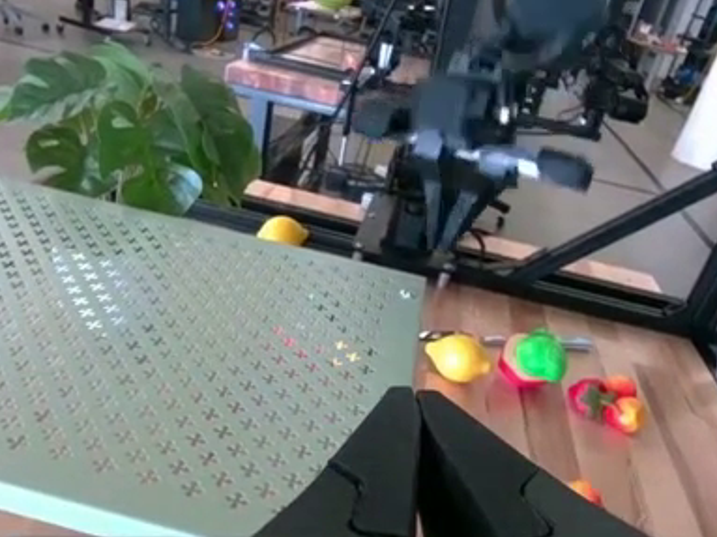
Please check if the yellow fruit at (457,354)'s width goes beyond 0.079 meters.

No

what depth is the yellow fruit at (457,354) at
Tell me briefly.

It's 0.546 meters away.

